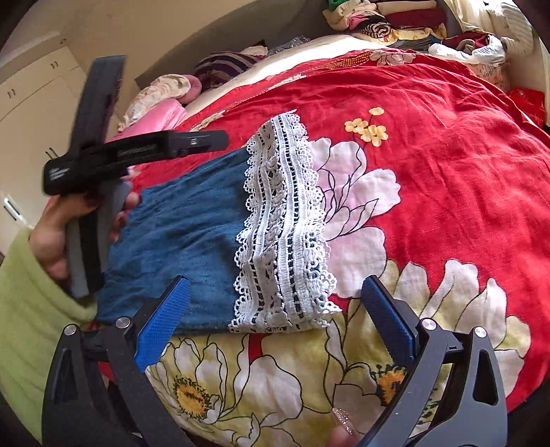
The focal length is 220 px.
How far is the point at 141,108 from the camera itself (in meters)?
0.967

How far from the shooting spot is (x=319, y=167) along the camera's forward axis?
0.585 feet

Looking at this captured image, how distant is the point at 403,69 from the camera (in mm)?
220

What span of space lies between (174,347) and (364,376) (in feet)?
0.458

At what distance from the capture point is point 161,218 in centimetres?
23.4

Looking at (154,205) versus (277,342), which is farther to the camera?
(154,205)

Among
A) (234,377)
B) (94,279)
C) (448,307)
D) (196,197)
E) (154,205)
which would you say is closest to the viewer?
(448,307)

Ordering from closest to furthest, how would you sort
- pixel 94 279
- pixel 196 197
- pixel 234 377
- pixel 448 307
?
1. pixel 448 307
2. pixel 234 377
3. pixel 94 279
4. pixel 196 197

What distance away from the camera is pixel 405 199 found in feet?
0.419

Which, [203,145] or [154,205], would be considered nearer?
[203,145]

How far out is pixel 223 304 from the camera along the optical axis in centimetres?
13.8

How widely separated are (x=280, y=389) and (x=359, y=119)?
0.780 ft

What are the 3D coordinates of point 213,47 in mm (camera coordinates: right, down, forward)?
(-573, -1634, 1447)

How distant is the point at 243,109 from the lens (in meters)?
0.401

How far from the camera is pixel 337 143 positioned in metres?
0.184

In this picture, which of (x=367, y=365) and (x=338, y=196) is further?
(x=338, y=196)

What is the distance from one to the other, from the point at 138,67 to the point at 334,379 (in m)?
2.958

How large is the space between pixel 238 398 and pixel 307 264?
3.87 inches

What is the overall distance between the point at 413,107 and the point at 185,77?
1512 millimetres

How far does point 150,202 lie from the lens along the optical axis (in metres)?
0.292

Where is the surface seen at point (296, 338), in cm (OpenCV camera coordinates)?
(1.2, 6.6, 11.1)

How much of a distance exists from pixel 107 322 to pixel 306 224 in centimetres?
27.0

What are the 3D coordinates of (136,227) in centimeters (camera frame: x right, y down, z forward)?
(-20.1, 0.7, 26.7)
